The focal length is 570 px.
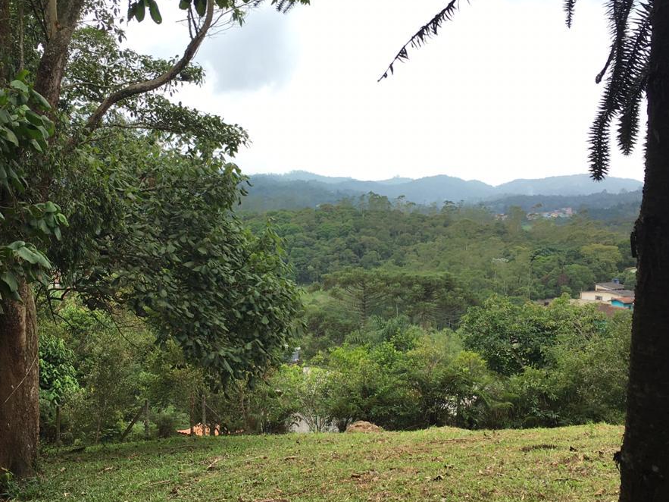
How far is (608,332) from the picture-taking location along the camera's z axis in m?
18.2

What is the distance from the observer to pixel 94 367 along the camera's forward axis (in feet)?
38.7

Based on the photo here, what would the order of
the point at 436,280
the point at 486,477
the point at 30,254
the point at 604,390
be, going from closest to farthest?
the point at 30,254
the point at 486,477
the point at 604,390
the point at 436,280

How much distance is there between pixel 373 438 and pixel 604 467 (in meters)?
4.17

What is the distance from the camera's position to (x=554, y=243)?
187 ft

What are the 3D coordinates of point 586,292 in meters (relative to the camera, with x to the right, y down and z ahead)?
(18.32, 3.06, 43.29)

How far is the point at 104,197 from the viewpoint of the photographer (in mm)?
5902

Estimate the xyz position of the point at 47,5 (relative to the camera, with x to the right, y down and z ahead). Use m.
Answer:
(-3.47, -2.95, 6.68)

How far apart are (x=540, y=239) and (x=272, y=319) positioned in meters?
57.6

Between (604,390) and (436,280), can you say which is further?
(436,280)

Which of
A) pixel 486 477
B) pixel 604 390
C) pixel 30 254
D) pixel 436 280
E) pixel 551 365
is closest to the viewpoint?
pixel 30 254

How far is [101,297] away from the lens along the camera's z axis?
7.26 metres

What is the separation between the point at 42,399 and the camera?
991 cm

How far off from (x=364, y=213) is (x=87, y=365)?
191 feet

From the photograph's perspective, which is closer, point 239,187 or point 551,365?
point 239,187

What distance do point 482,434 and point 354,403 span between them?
579cm

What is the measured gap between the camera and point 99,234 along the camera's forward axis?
6319 millimetres

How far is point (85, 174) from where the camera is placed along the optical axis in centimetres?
548

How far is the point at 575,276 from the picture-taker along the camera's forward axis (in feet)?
144

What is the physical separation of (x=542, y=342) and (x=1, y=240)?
15.8 m

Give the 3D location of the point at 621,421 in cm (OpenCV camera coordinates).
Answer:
(605, 363, 1251)

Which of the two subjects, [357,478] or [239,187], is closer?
[357,478]

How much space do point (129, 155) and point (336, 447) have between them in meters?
4.88
